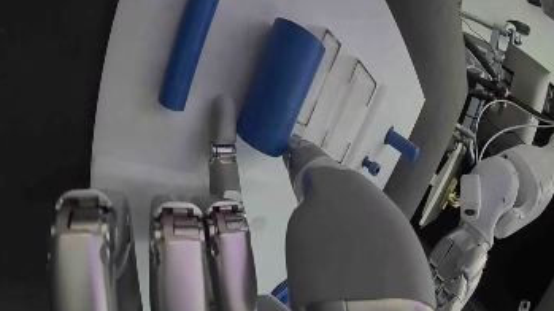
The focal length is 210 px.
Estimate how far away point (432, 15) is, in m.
0.21
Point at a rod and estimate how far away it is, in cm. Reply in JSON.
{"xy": [188, 43], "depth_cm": 8.9}
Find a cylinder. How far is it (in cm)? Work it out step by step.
Position in the image: (280, 84)
Edge pixels: (253, 78), (305, 98)
Size in pixels = sqrt((305 - 253)**2 + (98 - 78)**2) = 56 px
Actual size ~ 3.1 cm
Depth = focal length * actual size / size in pixels = 210 * 3.1 / 56 = 11.6 cm
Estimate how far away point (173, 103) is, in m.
0.10
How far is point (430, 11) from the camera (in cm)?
20.4
